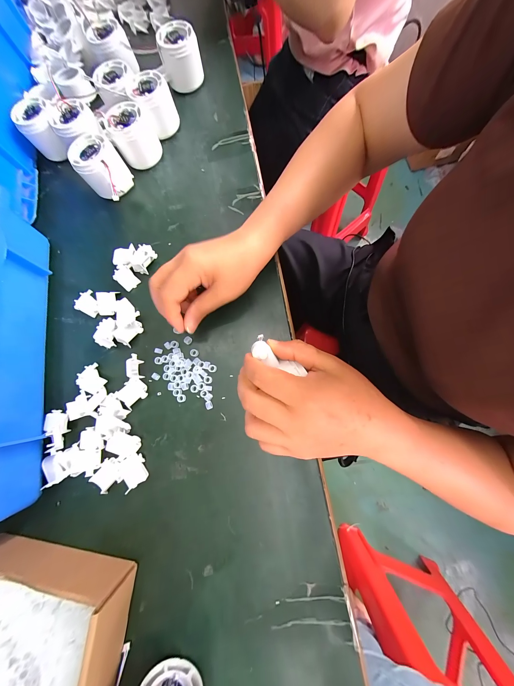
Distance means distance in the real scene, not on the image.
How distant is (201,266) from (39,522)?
33.1 cm

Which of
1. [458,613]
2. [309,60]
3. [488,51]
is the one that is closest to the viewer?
[488,51]

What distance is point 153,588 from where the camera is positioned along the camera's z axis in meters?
0.223

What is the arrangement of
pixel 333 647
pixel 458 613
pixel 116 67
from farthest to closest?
pixel 458 613 > pixel 116 67 > pixel 333 647

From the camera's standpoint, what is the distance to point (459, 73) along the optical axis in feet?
0.536

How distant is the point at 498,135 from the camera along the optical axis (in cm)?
15.1

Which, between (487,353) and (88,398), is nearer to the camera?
(487,353)

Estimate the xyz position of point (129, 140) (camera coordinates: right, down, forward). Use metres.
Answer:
(-0.168, -0.266, 0.290)

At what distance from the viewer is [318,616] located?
0.204m

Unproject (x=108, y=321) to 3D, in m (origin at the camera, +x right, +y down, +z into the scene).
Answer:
(-0.188, -0.027, 0.281)

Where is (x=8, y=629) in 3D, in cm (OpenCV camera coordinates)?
(-23.3, 26.7, 20.7)

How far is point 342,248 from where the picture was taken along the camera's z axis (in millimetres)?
455

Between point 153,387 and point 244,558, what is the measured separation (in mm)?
201

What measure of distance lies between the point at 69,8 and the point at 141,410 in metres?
0.707

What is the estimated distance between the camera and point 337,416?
168 mm

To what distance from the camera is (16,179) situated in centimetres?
31.5

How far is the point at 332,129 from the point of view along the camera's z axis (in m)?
0.255

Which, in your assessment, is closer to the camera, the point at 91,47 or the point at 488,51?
the point at 488,51

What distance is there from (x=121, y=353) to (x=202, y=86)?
447mm

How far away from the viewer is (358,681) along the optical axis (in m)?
0.193

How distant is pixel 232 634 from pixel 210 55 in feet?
2.508

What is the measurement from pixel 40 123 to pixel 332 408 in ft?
1.734

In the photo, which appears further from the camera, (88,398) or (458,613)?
(458,613)
